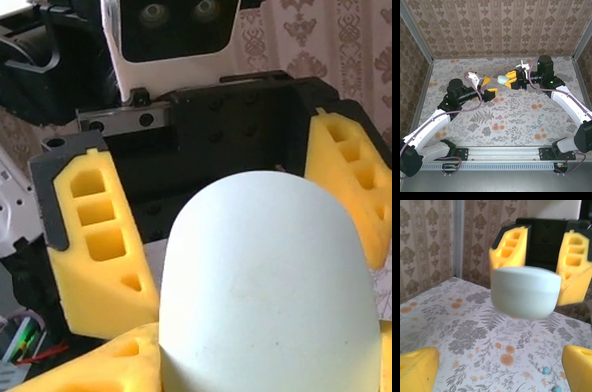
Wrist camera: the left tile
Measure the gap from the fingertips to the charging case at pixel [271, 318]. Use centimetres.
1.8 centimetres
